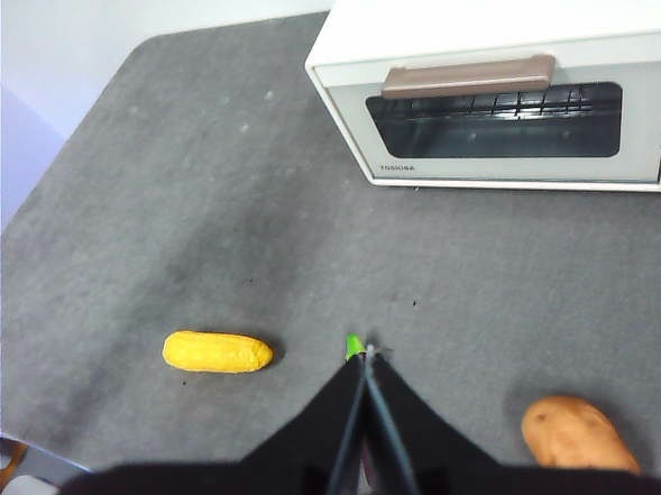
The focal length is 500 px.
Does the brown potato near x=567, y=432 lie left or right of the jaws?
Right.

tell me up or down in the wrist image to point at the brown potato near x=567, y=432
Down.

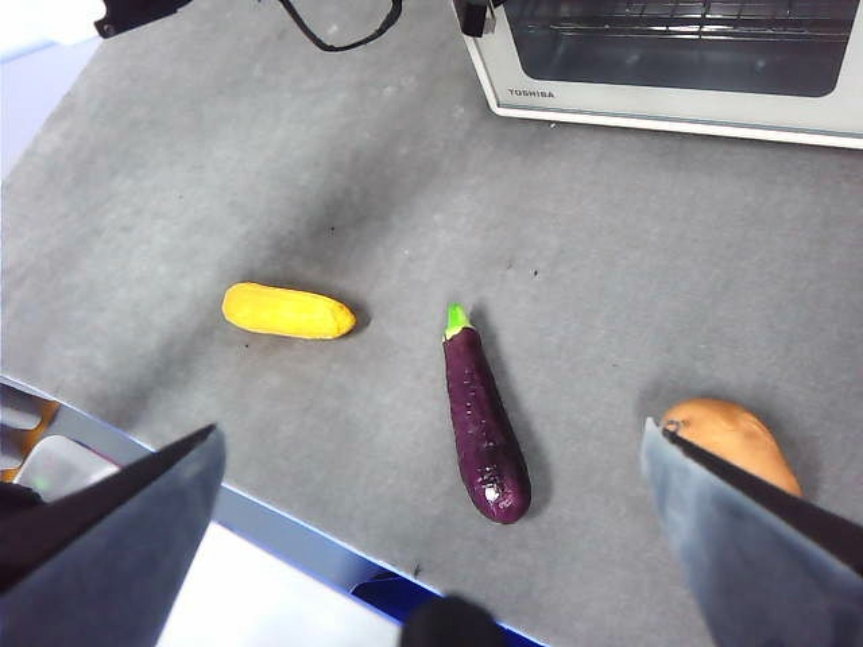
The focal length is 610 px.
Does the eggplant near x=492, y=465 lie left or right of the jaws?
Right.

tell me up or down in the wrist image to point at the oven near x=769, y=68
Up.

